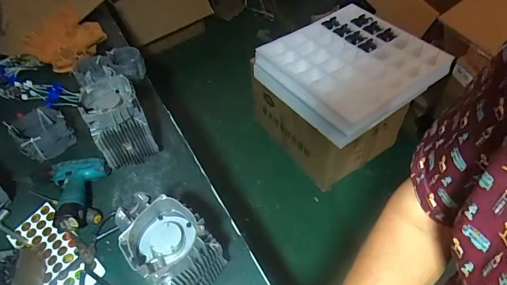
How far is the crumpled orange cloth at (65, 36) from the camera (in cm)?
115.1
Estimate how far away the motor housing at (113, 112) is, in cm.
81.3
